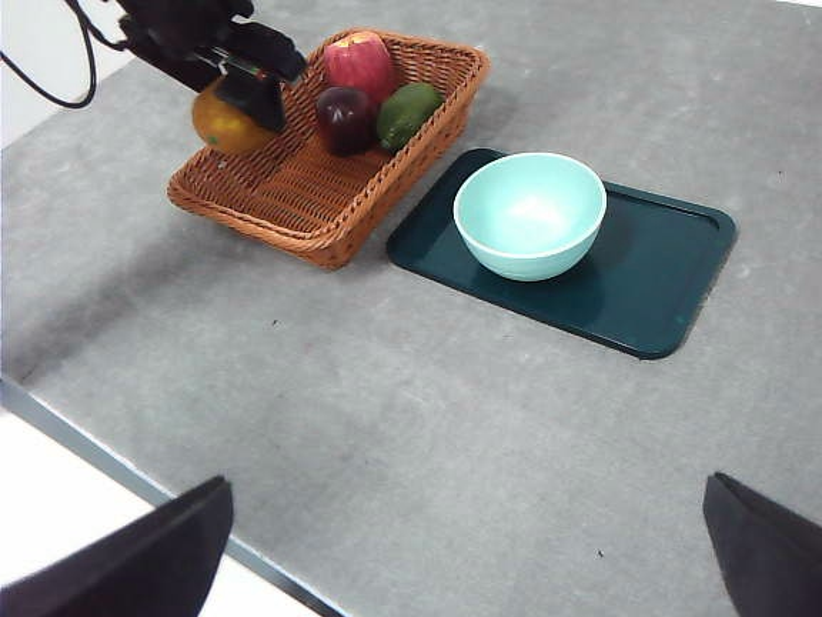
### How far does the camera sit from the wicker basket (millimeters)? Roughly is fine. Leave out the unit.
618

### In this image, is the bowl narrower than 70 mm?
Nope.

